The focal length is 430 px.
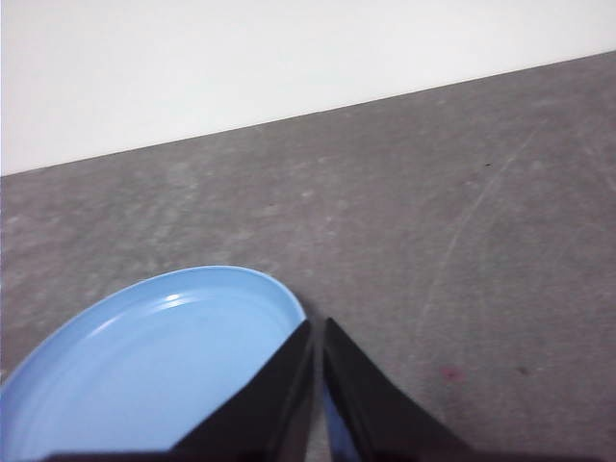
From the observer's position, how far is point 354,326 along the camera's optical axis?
0.961 feet

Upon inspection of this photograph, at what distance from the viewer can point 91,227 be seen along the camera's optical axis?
20.19 inches

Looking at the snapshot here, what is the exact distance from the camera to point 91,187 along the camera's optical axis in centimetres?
62.8

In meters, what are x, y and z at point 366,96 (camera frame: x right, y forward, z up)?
(0.080, 0.689, 0.211)

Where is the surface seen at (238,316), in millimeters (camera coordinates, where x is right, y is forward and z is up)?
(-58, 325, -65)

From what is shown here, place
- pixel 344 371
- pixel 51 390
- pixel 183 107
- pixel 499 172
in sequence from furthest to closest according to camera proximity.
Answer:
1. pixel 183 107
2. pixel 499 172
3. pixel 51 390
4. pixel 344 371

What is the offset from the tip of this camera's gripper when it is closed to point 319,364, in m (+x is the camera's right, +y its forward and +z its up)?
(0.001, 0.147, -0.054)

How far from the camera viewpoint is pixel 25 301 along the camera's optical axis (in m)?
0.405

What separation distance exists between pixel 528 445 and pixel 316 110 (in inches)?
23.05

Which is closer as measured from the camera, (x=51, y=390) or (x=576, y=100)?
(x=51, y=390)

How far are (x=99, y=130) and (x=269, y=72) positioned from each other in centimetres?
29.9

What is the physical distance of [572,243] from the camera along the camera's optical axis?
1.041 feet

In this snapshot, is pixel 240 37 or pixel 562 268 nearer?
pixel 562 268

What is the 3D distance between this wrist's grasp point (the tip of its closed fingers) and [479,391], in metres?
0.152

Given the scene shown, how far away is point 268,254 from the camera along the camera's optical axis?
389 mm

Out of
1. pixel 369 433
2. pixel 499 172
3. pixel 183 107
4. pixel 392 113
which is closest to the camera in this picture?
pixel 369 433

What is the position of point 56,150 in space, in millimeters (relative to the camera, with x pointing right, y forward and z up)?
(-439, 738, 134)

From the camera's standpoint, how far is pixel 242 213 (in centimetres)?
46.6

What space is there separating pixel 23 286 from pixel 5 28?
1.447 feet

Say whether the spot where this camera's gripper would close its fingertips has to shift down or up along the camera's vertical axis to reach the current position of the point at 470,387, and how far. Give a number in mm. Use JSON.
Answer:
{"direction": "down", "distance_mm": 56}

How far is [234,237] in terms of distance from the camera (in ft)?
1.404

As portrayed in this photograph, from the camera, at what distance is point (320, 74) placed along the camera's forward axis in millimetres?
671

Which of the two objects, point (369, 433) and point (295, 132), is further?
point (295, 132)

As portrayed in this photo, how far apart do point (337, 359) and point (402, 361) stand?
17.8cm

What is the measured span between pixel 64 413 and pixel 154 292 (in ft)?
0.341

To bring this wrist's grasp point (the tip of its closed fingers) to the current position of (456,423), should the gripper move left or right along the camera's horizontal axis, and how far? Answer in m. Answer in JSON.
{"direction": "right", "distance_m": 0.071}

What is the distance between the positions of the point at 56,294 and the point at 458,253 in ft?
1.183
